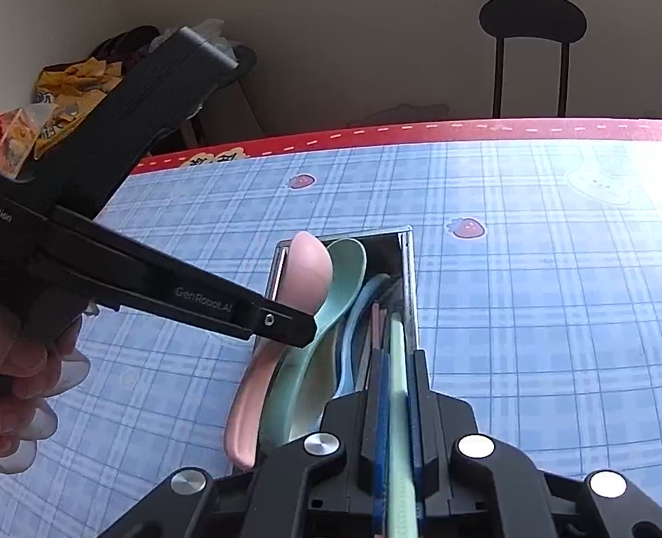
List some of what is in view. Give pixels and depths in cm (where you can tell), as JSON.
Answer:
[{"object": "mint spoon", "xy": [345, 267], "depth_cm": 28.2}, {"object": "metal utensil tray", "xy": [407, 262], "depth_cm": 26.7}, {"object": "black chair", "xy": [532, 17], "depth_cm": 75.1}, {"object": "table", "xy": [608, 275], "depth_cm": 26.2}, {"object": "pink spoon", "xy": [308, 267], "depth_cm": 23.5}, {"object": "mint chopstick", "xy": [398, 415]}]

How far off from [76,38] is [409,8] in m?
0.955

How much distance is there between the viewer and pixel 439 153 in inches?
16.31

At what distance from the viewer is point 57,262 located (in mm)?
113

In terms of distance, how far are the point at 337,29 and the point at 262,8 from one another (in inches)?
9.05

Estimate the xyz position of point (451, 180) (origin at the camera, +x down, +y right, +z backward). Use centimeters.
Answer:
(-8.2, 11.0, -38.0)

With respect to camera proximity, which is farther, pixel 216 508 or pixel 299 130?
pixel 299 130

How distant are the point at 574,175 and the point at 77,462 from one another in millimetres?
488

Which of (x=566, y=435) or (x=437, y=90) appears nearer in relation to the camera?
(x=566, y=435)

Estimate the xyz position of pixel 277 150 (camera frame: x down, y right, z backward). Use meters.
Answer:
(-0.140, -0.066, -0.499)

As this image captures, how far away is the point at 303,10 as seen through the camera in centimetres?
102.7

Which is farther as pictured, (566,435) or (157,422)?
(157,422)

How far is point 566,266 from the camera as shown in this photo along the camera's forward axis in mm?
279

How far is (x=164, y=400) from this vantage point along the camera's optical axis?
29.0cm

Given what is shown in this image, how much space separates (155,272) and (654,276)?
0.311 metres

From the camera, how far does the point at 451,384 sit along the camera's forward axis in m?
0.245

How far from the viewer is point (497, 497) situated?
0.059m

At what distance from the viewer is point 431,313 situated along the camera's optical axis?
11.20 inches
